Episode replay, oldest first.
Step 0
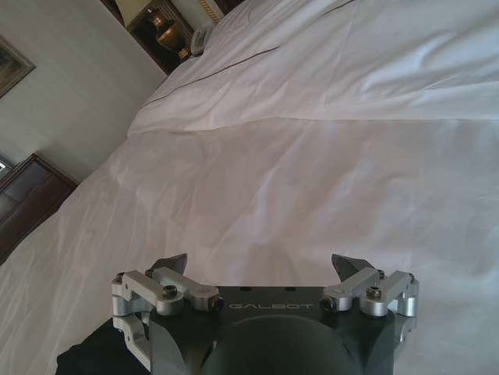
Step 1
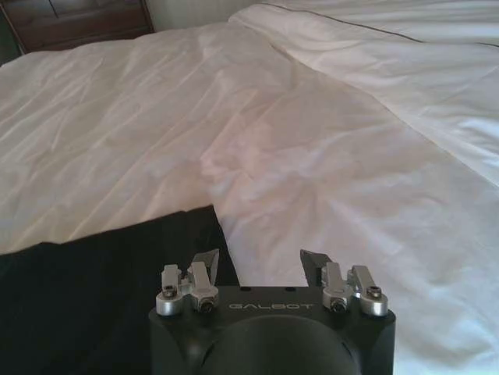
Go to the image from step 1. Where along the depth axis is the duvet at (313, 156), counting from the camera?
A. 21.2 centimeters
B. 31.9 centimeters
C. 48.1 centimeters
C.
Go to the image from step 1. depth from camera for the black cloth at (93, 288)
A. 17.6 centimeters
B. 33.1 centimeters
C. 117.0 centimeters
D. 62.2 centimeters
B.
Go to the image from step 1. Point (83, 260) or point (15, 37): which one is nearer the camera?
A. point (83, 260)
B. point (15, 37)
A.
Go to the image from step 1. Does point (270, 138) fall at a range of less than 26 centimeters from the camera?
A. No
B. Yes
A.
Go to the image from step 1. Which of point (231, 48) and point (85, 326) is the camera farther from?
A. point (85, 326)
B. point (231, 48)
B.
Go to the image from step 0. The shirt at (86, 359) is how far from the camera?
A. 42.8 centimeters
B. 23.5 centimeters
A.
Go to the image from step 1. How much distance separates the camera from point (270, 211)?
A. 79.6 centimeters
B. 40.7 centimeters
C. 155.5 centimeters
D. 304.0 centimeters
B.
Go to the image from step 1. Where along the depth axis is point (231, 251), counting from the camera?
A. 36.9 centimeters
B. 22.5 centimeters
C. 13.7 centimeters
A.
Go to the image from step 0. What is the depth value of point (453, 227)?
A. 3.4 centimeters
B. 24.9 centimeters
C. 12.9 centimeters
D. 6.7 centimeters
B.
